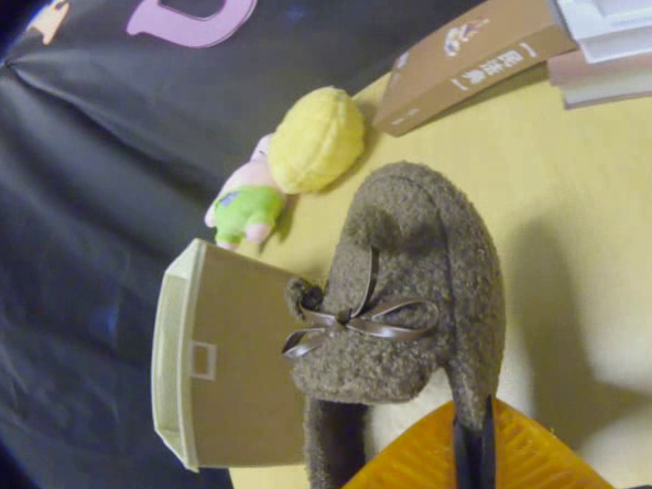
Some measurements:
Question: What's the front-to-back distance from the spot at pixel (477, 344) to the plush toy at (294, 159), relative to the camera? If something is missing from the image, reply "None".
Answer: Roughly 36.6 cm

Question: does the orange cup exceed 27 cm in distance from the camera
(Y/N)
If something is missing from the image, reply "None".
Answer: None

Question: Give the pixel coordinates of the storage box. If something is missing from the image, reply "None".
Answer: (228, 362)

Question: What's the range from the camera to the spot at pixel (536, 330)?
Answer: Roughly 23.7 cm

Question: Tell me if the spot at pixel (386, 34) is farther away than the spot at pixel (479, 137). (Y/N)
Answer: Y

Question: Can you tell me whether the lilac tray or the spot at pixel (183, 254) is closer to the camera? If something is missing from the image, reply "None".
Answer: None

